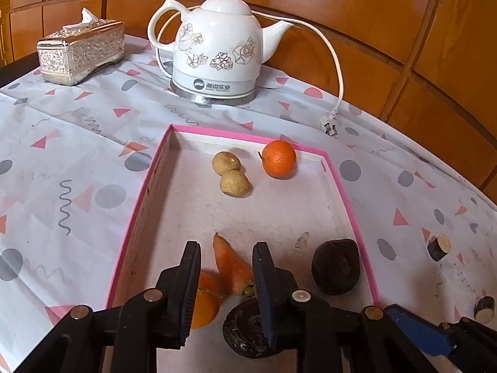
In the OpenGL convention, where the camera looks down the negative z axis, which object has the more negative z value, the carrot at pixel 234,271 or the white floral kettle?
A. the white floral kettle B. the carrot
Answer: A
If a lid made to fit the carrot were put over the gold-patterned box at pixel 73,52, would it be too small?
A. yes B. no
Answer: A
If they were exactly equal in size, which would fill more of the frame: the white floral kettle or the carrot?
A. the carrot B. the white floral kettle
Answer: A
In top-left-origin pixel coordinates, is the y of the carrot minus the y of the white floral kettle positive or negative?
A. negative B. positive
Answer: B
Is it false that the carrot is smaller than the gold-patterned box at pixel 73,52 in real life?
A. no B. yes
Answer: A
